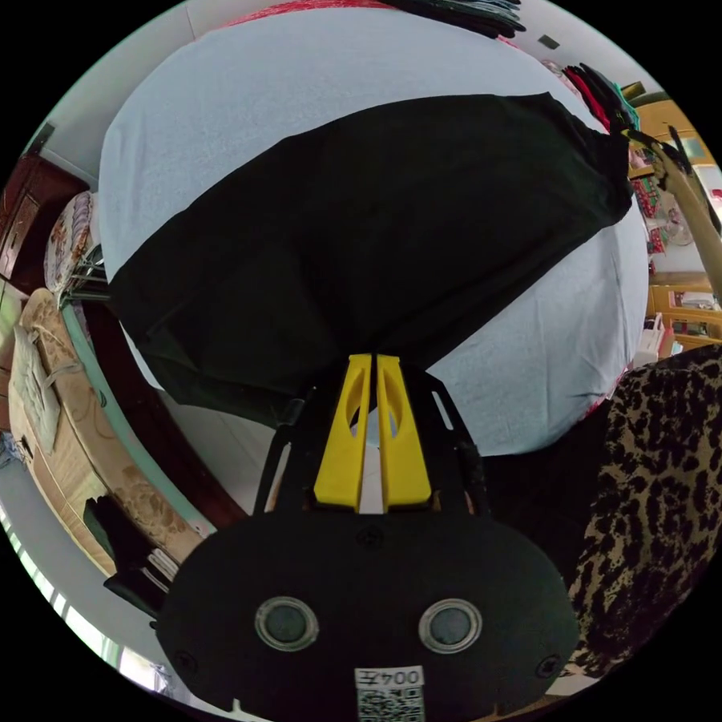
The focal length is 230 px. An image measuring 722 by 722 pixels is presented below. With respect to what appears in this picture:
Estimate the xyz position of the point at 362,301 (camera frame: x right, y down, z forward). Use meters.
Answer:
(0.001, -0.043, 0.159)

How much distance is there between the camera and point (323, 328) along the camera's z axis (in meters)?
0.158

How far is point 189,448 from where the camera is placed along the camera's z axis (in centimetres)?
90.2

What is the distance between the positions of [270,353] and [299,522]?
127 mm

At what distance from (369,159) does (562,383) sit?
31.8 centimetres

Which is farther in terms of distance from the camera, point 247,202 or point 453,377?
point 453,377

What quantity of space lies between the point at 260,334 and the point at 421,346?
12.2cm

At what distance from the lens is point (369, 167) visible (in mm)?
140

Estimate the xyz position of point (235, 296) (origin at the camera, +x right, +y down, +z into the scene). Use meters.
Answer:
(-0.090, -0.046, 0.145)

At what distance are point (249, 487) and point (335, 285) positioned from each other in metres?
1.266

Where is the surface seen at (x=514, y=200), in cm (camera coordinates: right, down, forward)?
(15.3, -16.3, 16.0)

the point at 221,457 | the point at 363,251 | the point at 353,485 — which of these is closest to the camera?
the point at 353,485

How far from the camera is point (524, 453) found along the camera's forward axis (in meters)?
0.223

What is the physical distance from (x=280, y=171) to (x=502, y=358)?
0.831 ft

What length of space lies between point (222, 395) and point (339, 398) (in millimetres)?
124

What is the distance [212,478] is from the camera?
941mm

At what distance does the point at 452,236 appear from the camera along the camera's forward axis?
15.9 cm

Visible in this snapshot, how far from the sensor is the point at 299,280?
0.489 feet

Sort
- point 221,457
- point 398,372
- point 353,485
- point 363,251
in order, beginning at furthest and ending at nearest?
point 221,457 → point 363,251 → point 398,372 → point 353,485

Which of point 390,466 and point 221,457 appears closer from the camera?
point 390,466

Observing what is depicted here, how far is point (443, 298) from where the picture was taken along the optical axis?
0.168 metres

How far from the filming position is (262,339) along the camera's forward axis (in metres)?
0.153

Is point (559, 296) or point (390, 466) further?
point (559, 296)
